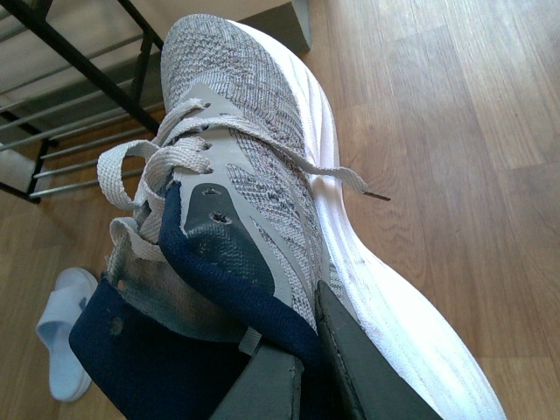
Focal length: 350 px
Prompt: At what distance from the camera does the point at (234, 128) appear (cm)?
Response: The camera is 12.8cm from the point at (234, 128).

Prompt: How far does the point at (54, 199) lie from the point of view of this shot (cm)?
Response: 107.1cm, roughly.

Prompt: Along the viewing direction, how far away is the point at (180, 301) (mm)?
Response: Somewhere near 108mm.

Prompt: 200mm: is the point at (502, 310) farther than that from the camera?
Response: yes

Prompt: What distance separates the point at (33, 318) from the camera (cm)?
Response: The camera is 86.7cm from the point at (33, 318).

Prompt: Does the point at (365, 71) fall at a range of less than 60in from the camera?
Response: yes

